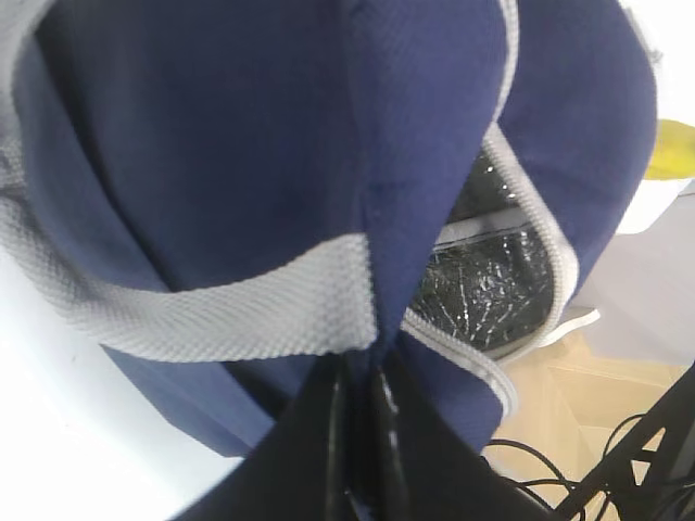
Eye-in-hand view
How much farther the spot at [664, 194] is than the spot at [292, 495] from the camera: 15.8 inches.
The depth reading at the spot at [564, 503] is 22.8 inches.
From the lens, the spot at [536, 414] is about 54.6 inches away.
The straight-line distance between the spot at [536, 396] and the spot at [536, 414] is 1.7 inches.
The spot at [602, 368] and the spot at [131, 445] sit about 59.6 inches from each other.
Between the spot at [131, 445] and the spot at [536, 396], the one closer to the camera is the spot at [131, 445].
